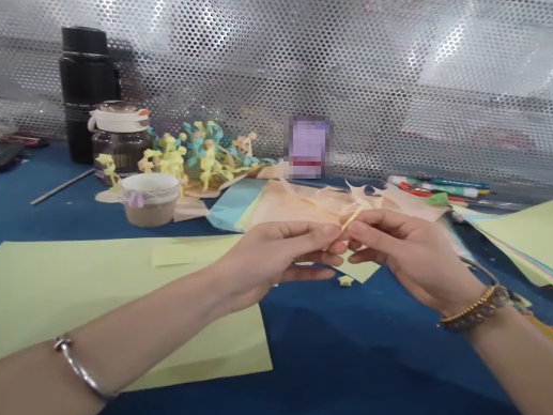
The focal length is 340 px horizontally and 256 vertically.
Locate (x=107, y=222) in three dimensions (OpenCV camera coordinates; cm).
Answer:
(-21.9, 2.3, 46.7)

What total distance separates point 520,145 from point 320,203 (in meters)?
0.529

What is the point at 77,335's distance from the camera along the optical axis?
0.232 metres

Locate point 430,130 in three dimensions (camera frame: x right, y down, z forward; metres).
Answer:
(0.328, -0.215, 0.670)

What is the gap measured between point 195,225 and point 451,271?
32.1 centimetres

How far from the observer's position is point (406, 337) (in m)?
0.323

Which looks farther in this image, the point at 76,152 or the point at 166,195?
the point at 76,152

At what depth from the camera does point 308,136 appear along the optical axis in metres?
0.652

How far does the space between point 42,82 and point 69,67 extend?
0.469 metres

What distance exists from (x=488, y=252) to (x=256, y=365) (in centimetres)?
37.2

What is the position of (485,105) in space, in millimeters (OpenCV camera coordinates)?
(422, -270, 615)

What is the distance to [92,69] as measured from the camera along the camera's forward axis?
54.9cm

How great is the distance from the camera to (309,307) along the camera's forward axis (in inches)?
13.89

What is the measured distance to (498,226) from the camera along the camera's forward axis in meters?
0.544

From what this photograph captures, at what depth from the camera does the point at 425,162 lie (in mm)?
723

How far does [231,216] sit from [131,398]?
27.2 cm

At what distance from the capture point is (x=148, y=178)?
1.512ft

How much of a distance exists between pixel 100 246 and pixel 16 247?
8.0 centimetres

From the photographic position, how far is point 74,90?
56.2cm
